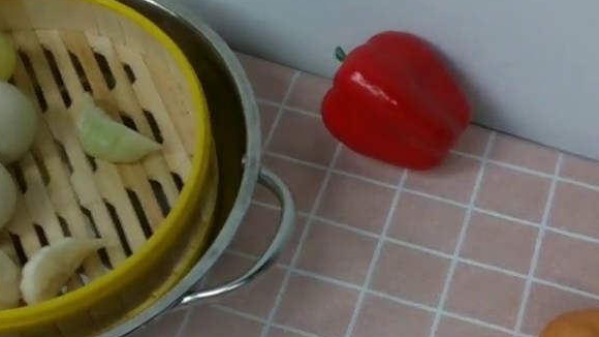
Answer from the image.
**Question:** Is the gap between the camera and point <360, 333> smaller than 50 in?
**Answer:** Yep

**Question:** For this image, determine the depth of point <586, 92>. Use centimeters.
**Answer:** 59.2 cm

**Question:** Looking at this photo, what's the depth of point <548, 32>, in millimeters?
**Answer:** 567 mm

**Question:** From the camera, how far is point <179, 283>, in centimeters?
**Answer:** 49.6 cm

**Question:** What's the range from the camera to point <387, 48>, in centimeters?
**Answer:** 59.3 cm

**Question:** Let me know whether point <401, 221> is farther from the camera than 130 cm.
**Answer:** Nope

